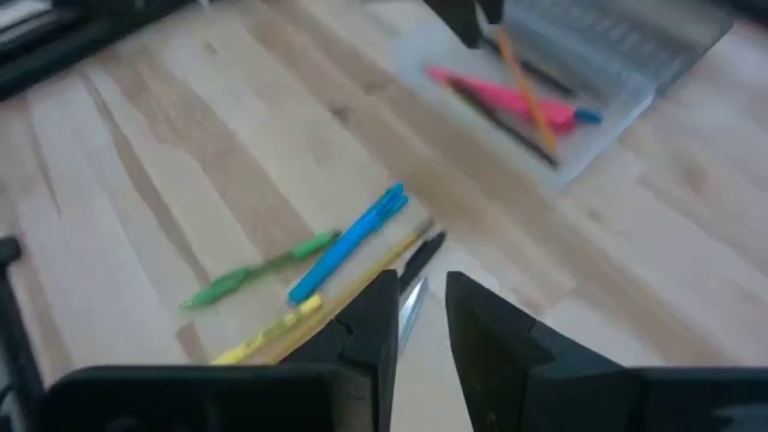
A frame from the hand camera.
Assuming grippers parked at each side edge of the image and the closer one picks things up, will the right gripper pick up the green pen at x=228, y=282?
No
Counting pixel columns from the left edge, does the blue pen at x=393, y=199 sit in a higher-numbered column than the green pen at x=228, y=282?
Yes
